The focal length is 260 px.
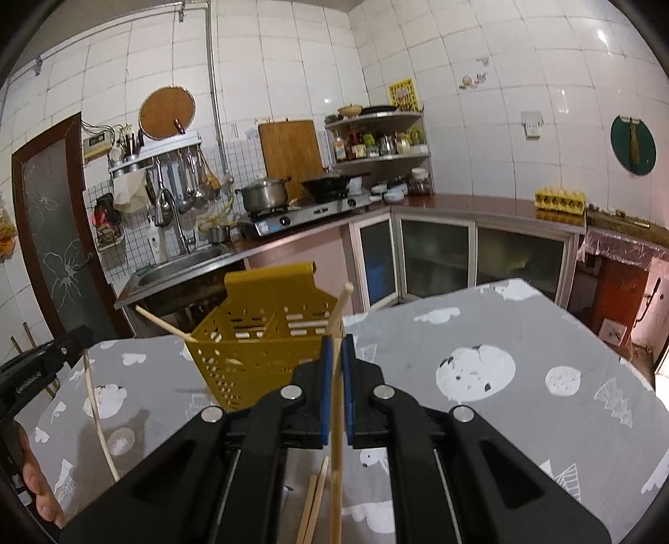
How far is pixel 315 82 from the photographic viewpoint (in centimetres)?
160.2

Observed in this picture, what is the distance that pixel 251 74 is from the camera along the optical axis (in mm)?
1315

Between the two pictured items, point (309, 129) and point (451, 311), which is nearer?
point (451, 311)

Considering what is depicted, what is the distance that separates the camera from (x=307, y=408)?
75 millimetres

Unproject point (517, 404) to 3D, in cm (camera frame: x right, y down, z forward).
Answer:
(20.7, 14.7, 21.0)

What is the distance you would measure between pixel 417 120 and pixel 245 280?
76.53 inches

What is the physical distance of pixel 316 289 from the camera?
0.883 ft

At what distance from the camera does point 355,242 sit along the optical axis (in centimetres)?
140.7

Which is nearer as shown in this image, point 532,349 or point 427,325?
point 532,349

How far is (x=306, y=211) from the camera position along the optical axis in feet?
4.153

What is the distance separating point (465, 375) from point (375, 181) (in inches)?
79.43

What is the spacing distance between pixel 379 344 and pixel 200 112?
5.486ft

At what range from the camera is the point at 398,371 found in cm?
31.1

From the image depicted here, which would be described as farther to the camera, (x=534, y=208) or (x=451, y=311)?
(x=534, y=208)

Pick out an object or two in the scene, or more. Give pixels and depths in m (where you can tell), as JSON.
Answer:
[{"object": "yellow slotted holder", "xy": [259, 335]}, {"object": "grey patterned table", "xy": [523, 318], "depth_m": 0.340}]

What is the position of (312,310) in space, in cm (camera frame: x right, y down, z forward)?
(-2.6, 3.9, 27.8)

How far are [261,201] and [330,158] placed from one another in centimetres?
86.0

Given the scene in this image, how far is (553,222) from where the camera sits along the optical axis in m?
0.759
